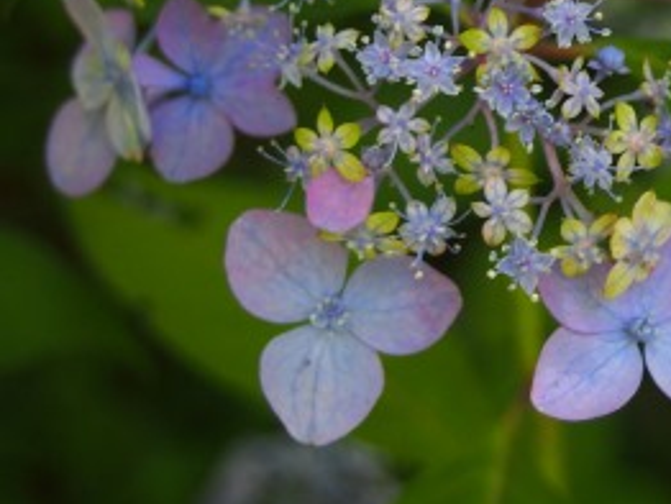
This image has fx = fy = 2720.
- Please estimate how far the purple sterile floret at pixel x=331, y=318 lies from the green leaf at pixel x=229, y=338.
A. 0.100 meters
B. 0.046 meters
C. 0.021 meters
- A
- Can I get the width of the flower petal at pixel x=321, y=382? (in metres)
- 0.013 meters.
- What would you say the width of the purple sterile floret at pixel x=331, y=318 is?
A. 0.050 meters
B. 0.024 meters
- B
- I'd like to know the width of the pink-edged petal at pixel x=280, y=264. (in metres)
- 0.013 meters.
- How far are the lacecap hydrangea at pixel x=554, y=16 and the flower petal at pixel x=321, y=382 from each other?
A. 0.047 meters
B. 0.082 meters
- A
